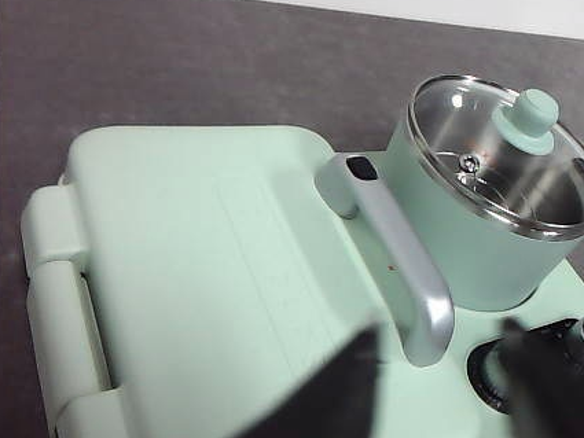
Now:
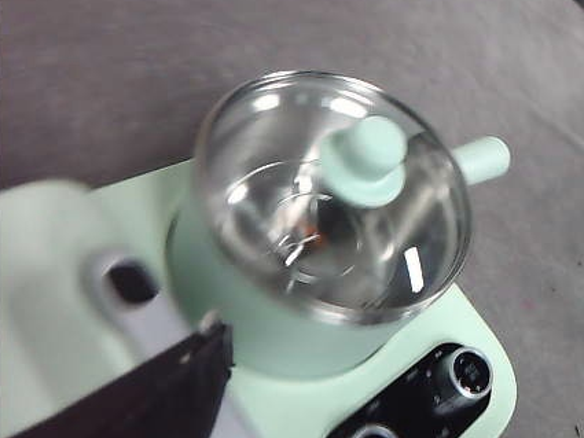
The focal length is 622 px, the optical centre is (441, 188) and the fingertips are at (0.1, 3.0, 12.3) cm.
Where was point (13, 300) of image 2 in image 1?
[277, 180]
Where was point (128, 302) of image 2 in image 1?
[359, 178]
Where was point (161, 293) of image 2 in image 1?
[380, 180]
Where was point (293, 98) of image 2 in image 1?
[470, 103]
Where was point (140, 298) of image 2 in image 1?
[367, 178]
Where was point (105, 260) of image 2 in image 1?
[343, 156]
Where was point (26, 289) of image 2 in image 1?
[284, 176]
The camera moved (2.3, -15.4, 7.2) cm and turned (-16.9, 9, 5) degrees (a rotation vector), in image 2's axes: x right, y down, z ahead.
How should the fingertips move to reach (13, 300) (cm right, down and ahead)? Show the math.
Match in image 1: (277, 180)
Lens distortion: small
Corrected for the turn = (277, 180) rotated by (16.9, -9, -5) degrees = (147, 5)
Parallax in y = 5 - 300 = -295 px
Pixels from centre = 5 - 188 = -183 px
Depth = (focal length · move down - pixels from centre · move ahead) / parallax = (622 · (-15.4) - (-183) · 7.2) / (-295) = (-9578.8 - (-1317.6)) / (-295) = -8261.2 / (-295) = 28.0 cm
Right of the camera = (x - centre x) · depth / focal length = (13 - 441) · 28.0 / 622 = -19.3 cm
Down from the camera = (y - centre y) · depth / focal length = (300 - 188) · 28.0 / 622 = 5.0 cm
Offset = (right, down, depth) - fingertips = (-19.3, 5.0, 28.0) - (0.1, 3.0, 12.3) = (-19.4, 2.0, 15.7) cm
Between the fingers? no
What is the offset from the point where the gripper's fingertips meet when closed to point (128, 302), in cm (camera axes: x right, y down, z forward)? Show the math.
Match in image 1: (359, 178)
Lens distortion: small
Corrected for the turn = (359, 178) rotated by (16.9, -9, -5) degrees = (240, -3)
Parallax in y = -3 - 302 = -305 px
Pixels from centre = -3 - 188 = -191 px
Depth = (focal length · move down - pixels from centre · move ahead) / parallax = (622 · (-15.4) - (-191) · 7.2) / (-305) = (-9578.8 - (-1375.2)) / (-305) = -8203.6 / (-305) = 26.9 cm
Right of the camera = (x - centre x) · depth / focal length = (128 - 441) · 26.9 / 622 = -13.5 cm
Down from the camera = (y - centre y) · depth / focal length = (302 - 188) · 26.9 / 622 = 4.9 cm
Offset = (right, down, depth) - fingertips = (-13.5, 4.9, 26.9) - (0.1, 3.0, 12.3) = (-13.6, 1.9, 14.6) cm
Between the fingers? no
